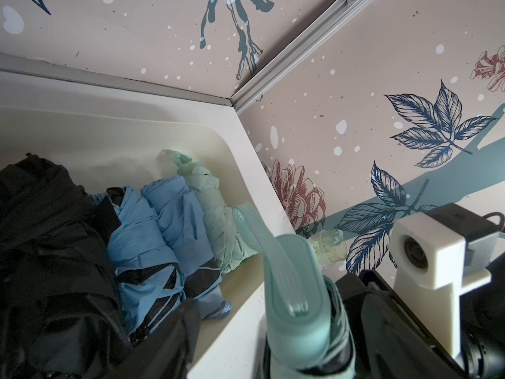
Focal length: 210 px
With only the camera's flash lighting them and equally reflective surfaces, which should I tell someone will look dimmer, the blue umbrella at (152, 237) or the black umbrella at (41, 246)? the blue umbrella
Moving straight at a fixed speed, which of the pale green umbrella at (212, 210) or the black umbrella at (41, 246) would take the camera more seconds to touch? the pale green umbrella
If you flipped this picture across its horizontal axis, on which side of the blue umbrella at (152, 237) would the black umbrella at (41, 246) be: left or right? left
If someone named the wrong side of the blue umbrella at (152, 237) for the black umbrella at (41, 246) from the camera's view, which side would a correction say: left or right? left
